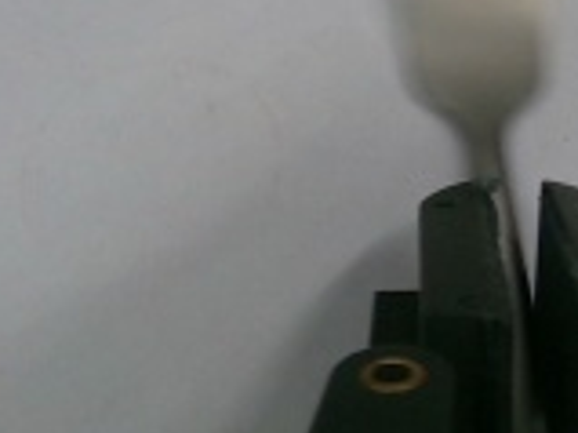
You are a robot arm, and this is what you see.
lens-to-pixel (136, 45) distance ... 0.139m
dist pixel (561, 372) to pixel (136, 45) ... 0.092m
camera range to pixel (201, 314) ... 0.116m
closest to lens, pixel (561, 372) or pixel (67, 332) ... pixel (561, 372)
